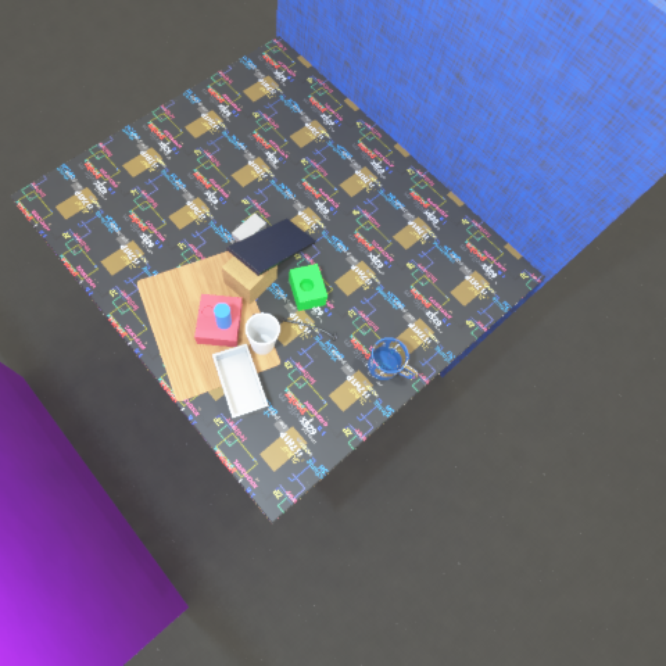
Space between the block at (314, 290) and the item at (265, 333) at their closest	8 cm
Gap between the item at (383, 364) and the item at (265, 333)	19 cm
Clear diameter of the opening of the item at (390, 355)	7 cm
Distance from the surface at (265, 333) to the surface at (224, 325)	10 cm
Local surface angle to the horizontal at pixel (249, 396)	0 deg
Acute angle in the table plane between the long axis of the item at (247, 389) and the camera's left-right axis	69 deg
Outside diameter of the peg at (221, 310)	3 cm
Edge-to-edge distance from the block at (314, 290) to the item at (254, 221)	13 cm
